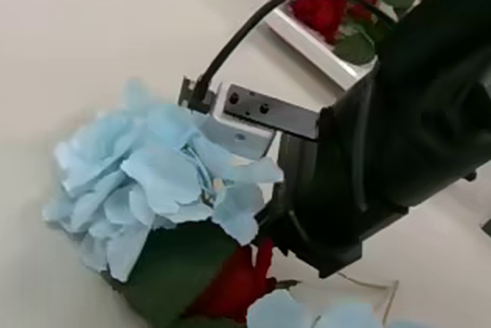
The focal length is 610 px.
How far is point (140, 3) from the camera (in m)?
0.64
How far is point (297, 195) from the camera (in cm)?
38.5
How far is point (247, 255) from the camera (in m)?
0.38
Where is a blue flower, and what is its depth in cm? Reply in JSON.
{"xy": [112, 182], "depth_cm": 36.1}
